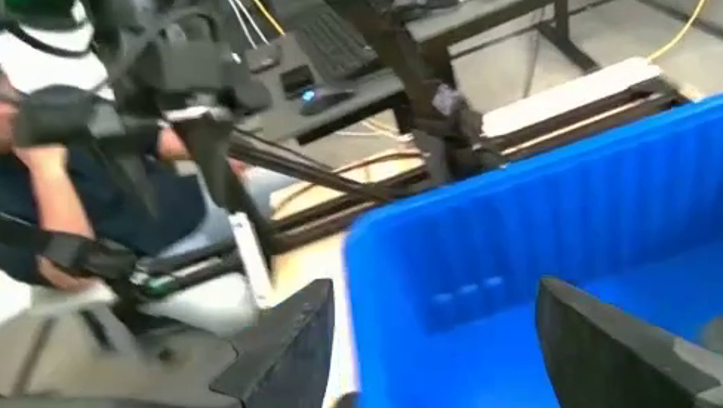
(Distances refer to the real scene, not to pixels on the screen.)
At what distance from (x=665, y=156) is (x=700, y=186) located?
69 mm

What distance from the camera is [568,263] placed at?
0.548m

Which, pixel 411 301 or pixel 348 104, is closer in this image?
pixel 411 301

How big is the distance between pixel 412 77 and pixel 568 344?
0.614 m

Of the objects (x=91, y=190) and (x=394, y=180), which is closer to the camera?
(x=394, y=180)

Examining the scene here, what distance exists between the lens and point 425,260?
52.4 cm

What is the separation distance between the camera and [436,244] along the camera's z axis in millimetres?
512

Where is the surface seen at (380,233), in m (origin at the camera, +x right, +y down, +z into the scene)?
(0.020, 0.030, 0.486)

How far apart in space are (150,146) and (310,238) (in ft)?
1.495

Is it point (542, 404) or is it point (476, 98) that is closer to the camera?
point (542, 404)

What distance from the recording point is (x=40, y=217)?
1.187 meters

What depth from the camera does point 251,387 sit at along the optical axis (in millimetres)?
61

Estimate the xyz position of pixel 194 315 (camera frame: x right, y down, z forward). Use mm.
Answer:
(-403, 271, 1191)

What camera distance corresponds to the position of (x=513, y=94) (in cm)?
258.2

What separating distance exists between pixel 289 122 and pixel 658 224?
2.424ft

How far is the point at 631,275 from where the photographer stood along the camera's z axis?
55.8 centimetres

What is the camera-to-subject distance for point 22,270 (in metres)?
1.180
